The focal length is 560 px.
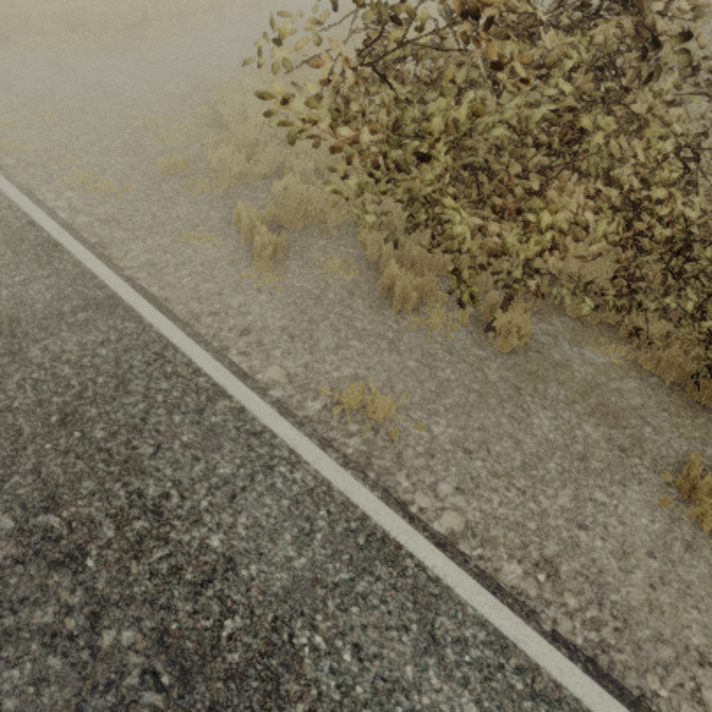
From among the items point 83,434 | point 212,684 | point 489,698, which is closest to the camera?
point 212,684

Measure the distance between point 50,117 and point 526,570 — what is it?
926cm

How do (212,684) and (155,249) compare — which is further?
(155,249)

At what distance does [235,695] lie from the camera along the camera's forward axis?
10.6 ft

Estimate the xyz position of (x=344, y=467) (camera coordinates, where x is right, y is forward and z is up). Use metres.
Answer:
(-0.11, 4.49, -0.85)

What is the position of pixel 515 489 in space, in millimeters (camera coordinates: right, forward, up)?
(1255, 4768, -1041)

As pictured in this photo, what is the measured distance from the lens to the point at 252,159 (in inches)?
325

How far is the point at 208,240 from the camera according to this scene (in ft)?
21.7

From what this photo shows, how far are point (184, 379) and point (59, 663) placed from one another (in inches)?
88.0

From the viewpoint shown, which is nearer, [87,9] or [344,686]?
[344,686]

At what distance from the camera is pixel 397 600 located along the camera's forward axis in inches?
149

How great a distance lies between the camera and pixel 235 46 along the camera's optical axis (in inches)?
512

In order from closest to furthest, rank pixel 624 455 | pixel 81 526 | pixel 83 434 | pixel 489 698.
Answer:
pixel 489 698 < pixel 81 526 < pixel 83 434 < pixel 624 455

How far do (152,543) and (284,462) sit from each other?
3.63 feet

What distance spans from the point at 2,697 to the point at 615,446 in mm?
4798

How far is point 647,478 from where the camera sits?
5048mm

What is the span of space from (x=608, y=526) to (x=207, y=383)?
134 inches

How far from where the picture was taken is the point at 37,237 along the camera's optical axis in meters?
5.97

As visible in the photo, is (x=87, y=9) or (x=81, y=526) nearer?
(x=81, y=526)

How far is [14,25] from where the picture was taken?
38.7ft

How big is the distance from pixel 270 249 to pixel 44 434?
3117 millimetres

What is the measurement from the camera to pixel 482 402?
5.39 metres

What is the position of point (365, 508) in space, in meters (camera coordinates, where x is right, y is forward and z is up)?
(0.05, 4.24, -1.09)
